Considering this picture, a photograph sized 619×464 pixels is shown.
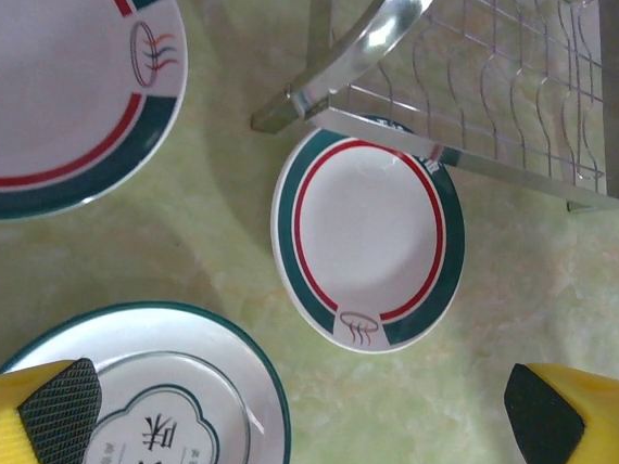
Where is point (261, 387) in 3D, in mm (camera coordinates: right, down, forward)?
(-31, 99, 271)

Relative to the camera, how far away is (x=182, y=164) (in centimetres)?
27.3

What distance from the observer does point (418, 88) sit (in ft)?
1.260

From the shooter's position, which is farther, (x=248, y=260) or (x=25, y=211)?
(x=248, y=260)

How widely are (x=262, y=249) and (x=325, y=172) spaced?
0.076 m

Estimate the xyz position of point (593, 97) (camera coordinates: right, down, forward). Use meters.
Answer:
(0.320, -0.152, 0.481)

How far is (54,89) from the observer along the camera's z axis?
0.769 feet

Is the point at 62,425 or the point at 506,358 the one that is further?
the point at 506,358

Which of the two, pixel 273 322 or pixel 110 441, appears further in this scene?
pixel 273 322

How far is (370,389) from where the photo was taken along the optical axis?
0.329m

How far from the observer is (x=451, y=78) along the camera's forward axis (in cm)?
40.6

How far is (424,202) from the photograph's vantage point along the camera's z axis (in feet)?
1.193

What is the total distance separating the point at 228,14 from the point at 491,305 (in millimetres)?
337

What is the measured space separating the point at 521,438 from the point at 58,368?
0.097 metres

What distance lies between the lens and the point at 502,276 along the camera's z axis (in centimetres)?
41.6

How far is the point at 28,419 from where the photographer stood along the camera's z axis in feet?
0.233

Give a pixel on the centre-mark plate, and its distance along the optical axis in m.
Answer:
(169,399), 0.252 m

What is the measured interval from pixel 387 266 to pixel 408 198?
61mm
